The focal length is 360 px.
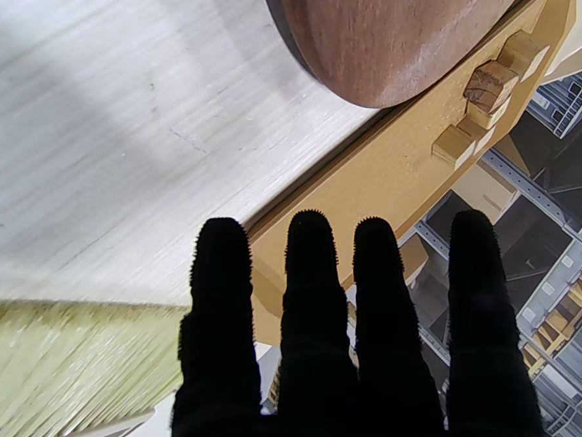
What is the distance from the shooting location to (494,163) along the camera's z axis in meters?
0.588

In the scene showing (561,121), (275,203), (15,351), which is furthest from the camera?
(561,121)

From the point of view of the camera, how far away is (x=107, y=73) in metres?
0.105

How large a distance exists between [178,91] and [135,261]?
0.080 metres

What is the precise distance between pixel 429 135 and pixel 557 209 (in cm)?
41.2

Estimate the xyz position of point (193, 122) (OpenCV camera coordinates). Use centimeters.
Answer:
(-3.5, -3.5, 13.4)

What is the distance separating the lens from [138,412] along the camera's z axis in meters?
0.254

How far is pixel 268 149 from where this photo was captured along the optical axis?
0.171m

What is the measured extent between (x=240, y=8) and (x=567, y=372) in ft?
2.198

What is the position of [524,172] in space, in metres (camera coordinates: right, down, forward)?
(0.403, -0.079, 0.567)

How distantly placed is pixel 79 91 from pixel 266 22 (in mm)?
63

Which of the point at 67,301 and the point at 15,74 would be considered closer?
the point at 15,74

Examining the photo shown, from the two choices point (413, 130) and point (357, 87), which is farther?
point (413, 130)

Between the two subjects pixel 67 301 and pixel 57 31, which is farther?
pixel 67 301

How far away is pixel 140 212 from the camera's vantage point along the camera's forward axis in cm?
14.7

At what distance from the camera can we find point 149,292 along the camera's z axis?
18.7cm

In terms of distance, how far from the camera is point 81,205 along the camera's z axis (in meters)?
0.128

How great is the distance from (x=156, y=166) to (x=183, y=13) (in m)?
0.054

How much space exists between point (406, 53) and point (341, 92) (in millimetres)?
44

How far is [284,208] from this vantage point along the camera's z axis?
0.208 meters

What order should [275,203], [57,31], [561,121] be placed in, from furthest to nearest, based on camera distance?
1. [561,121]
2. [275,203]
3. [57,31]

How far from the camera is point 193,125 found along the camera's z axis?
13.5cm

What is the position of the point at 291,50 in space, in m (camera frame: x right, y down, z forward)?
(0.000, -0.066, 0.139)
